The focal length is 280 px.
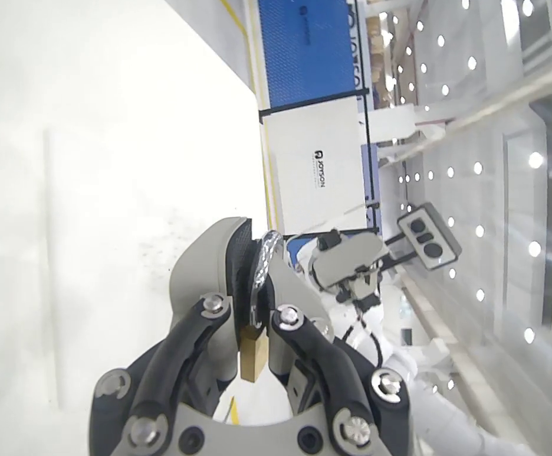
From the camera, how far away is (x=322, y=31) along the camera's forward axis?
3044 mm

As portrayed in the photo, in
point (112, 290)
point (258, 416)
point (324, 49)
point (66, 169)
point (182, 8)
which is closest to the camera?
point (66, 169)

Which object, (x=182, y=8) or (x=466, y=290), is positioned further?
(x=466, y=290)

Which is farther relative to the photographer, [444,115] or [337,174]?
[444,115]

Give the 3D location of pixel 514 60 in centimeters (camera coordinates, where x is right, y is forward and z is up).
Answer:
(388.1, 461.8, 272.1)

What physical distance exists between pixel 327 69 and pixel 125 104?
3.334 metres

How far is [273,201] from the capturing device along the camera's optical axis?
352.6 cm

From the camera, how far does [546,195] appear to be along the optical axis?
15.294 ft

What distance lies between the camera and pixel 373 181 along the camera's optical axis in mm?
3177

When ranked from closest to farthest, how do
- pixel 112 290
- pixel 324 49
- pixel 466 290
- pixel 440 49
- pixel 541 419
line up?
pixel 112 290 < pixel 324 49 < pixel 541 419 < pixel 440 49 < pixel 466 290

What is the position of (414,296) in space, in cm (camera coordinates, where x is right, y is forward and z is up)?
(346.4, 710.1, -170.7)

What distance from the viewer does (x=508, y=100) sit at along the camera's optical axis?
190.53 inches

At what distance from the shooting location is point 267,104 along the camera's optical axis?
11.012 feet

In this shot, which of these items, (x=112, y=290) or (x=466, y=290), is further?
(x=466, y=290)

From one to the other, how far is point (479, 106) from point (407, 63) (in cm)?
194.9

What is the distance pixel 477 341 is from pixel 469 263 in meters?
1.745

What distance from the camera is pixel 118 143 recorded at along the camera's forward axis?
9.89 inches

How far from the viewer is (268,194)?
11.300ft

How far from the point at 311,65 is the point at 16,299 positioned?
139.10 inches

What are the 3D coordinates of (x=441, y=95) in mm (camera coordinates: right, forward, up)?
(3441, 6064, 2741)

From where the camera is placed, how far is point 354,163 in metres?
3.189

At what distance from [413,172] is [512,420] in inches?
224.43

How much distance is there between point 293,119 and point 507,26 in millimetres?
4293
